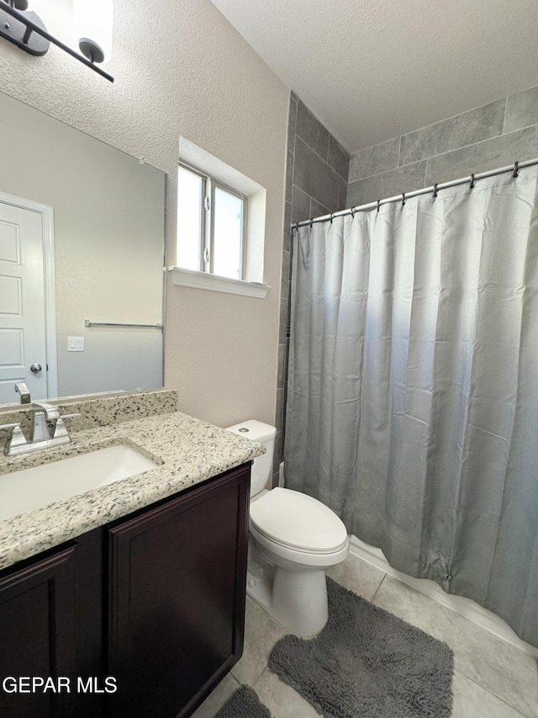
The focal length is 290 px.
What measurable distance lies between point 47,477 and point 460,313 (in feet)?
5.40

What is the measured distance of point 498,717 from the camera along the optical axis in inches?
38.6

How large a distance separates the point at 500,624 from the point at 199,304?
6.29 ft

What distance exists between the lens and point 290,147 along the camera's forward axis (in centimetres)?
168

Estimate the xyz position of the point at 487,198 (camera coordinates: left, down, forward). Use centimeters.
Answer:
(-90, -66, 121)

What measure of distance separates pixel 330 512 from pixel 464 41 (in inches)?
87.2

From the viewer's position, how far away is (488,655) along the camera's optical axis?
1175mm

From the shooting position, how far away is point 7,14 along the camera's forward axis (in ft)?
2.55

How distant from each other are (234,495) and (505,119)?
2325mm

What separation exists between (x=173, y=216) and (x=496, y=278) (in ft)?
4.43

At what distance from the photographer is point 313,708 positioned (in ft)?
3.23

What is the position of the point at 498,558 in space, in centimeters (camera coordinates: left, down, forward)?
(-98, 85, 125)

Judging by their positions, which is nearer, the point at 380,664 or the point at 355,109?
the point at 380,664

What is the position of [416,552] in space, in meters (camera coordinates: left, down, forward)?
(-0.72, 0.94, 1.43)

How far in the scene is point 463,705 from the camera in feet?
3.31

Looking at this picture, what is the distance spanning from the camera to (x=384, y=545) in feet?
5.16

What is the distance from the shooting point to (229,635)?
0.96m

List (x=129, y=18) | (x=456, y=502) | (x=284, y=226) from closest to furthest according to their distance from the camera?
(x=129, y=18)
(x=456, y=502)
(x=284, y=226)

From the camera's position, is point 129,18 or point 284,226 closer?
point 129,18

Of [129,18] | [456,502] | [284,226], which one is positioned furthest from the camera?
[284,226]

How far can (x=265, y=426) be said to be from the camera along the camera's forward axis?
62.0 inches

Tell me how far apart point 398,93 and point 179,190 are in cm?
133

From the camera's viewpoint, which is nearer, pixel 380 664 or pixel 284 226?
pixel 380 664
